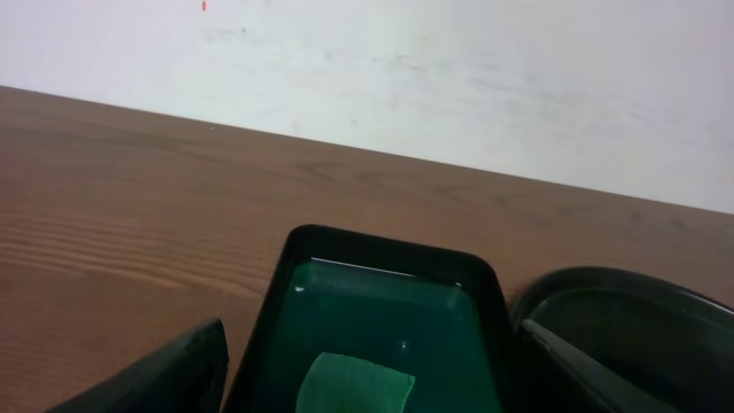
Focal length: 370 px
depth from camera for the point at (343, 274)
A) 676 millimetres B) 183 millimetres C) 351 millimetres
C)

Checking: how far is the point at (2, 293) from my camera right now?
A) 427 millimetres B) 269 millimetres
B)

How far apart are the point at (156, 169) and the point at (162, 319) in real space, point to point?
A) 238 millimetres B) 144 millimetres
A)

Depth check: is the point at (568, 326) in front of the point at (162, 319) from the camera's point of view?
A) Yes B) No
B)

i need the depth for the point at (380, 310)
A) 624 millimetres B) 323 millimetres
B)

